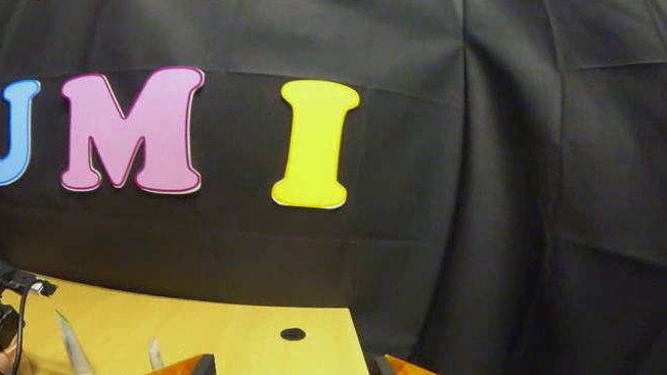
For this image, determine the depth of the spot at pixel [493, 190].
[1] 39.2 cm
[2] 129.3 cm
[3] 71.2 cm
3
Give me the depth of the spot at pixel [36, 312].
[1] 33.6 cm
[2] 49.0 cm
2
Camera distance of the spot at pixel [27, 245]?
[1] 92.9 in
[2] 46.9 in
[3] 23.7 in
3
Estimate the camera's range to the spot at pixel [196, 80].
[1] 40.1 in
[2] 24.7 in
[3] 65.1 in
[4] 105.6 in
2
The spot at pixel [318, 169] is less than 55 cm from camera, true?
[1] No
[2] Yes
1
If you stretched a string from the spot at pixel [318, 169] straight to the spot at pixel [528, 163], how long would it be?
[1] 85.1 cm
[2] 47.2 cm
2
